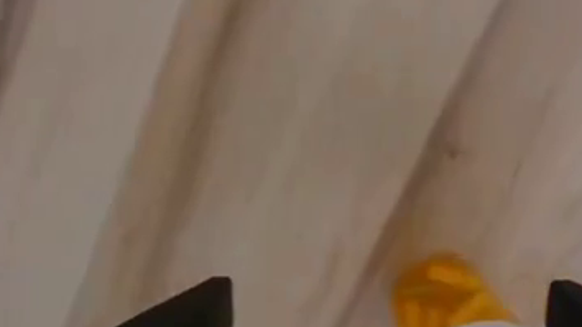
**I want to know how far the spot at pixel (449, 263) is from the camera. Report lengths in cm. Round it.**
18 cm

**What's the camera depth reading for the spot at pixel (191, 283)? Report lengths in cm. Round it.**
19 cm

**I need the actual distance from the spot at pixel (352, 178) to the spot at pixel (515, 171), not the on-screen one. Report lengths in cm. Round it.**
6 cm

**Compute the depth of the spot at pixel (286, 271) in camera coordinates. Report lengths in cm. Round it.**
19 cm

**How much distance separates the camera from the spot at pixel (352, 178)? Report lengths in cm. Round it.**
18 cm

